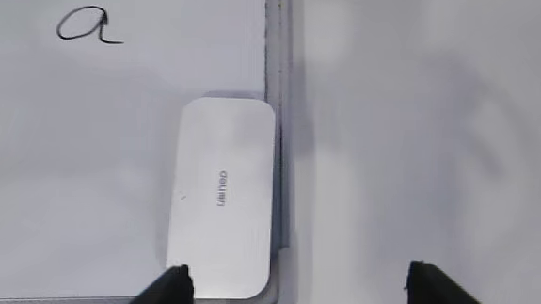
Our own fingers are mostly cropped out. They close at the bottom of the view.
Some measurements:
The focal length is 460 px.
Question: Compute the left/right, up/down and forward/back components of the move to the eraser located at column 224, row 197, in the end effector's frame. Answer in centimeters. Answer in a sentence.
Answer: Measured from the fingertips in the gripper's frame, the eraser located at column 224, row 197 lies 4.4 cm left, 4.8 cm down and 16.7 cm forward.

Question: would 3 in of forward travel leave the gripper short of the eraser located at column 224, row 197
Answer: yes

